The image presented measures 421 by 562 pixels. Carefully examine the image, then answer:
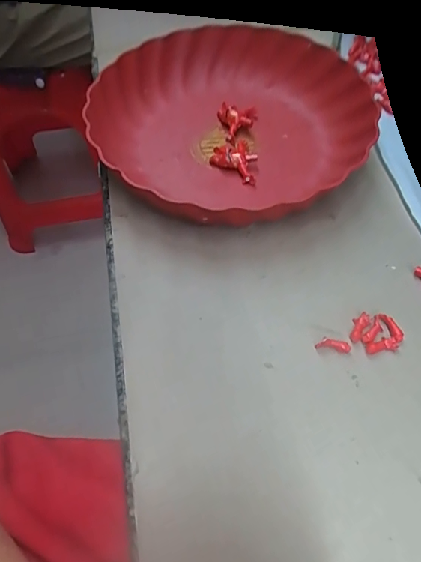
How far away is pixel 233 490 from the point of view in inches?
9.71

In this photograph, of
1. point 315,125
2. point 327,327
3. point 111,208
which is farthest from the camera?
point 315,125

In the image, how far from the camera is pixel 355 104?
38.3cm

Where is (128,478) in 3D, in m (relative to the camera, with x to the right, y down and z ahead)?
(-0.049, 0.118, 0.258)

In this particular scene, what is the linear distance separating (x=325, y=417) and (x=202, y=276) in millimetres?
133

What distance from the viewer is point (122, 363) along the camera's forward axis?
0.30 meters

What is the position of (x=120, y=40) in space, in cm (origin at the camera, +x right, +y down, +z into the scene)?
(-12.1, -32.4, 58.1)

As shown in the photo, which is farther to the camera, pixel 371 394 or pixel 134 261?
pixel 134 261

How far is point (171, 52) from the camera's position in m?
0.41

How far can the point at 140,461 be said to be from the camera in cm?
25.4

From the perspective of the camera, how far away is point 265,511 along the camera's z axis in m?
0.24

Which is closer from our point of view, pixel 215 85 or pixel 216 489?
pixel 216 489

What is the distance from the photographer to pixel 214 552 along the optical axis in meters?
0.23

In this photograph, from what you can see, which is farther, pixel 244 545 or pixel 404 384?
pixel 404 384

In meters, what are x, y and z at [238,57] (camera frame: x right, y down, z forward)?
(0.028, -0.225, 0.434)

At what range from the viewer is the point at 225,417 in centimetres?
27.4

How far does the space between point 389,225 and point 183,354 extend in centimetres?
19.8

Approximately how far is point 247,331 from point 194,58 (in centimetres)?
28.5

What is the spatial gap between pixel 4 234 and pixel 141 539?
3.615ft

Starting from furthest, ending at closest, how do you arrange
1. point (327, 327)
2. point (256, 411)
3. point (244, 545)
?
point (327, 327)
point (256, 411)
point (244, 545)

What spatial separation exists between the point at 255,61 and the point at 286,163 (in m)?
0.13

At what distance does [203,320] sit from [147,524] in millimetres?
133

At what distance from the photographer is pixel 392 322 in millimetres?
302
